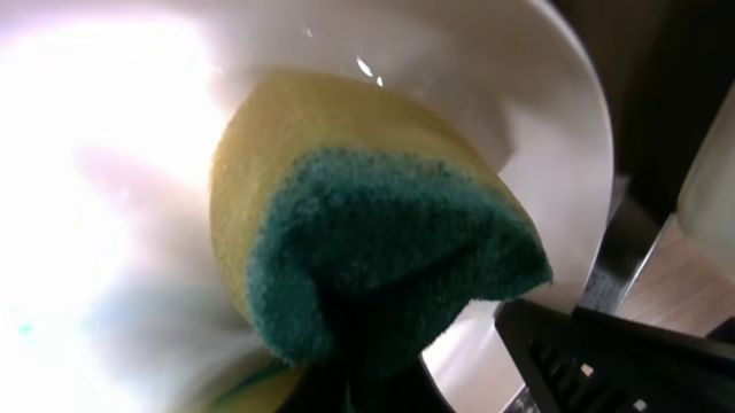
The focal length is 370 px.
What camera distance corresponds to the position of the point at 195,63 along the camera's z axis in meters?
0.071

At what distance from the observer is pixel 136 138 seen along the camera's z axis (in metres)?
0.074

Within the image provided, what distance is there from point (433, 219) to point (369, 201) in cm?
1.4

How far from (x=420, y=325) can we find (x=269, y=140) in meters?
0.052

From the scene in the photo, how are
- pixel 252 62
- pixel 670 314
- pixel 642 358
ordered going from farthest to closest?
pixel 670 314, pixel 642 358, pixel 252 62

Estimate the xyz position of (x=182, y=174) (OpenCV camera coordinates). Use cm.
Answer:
(-4.1, -0.7, 8.1)

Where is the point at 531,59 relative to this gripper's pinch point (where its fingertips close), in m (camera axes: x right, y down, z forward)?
(0.043, -0.072, 0.001)

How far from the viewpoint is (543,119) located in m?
0.111

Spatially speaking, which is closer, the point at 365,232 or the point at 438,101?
the point at 365,232

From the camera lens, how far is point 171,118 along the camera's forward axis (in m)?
0.075

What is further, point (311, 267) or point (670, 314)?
point (670, 314)

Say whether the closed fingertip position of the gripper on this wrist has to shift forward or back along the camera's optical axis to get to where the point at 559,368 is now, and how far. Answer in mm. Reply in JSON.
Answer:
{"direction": "forward", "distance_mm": 28}

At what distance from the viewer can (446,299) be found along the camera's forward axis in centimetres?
8.2

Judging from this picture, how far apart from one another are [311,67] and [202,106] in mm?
24

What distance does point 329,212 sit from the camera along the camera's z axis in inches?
2.88

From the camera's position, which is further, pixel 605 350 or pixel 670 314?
pixel 670 314

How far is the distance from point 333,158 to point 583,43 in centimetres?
7.5

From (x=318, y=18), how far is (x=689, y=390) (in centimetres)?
12.1

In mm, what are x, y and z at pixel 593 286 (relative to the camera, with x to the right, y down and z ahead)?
(104, 36, 171)

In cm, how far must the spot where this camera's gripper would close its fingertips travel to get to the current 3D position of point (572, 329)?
6.7

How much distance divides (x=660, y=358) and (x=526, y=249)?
0.180 feet

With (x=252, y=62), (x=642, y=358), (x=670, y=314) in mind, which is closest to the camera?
(x=252, y=62)

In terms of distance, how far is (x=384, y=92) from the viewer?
90 millimetres

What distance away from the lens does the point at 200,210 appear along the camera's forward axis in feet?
0.282

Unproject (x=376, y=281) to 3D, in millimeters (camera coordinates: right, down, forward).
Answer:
(2, 16, 79)

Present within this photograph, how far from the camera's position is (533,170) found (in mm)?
123

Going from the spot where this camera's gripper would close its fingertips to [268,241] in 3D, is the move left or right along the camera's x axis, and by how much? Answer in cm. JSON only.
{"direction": "left", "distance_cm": 2.0}
